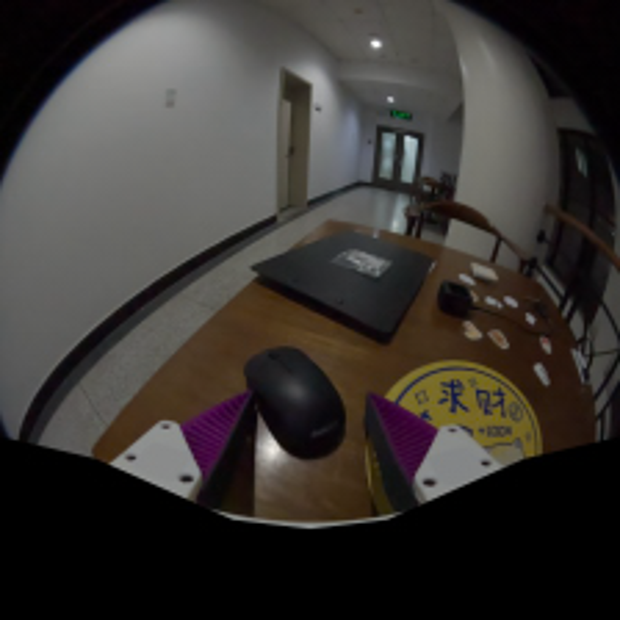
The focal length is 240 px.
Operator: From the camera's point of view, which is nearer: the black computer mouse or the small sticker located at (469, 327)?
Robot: That would be the black computer mouse.
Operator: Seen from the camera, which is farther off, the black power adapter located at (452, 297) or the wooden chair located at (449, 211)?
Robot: The wooden chair is further away.
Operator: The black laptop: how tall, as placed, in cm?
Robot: It's 1.8 cm tall.
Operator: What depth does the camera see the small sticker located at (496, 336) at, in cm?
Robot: 28.5 cm or so.
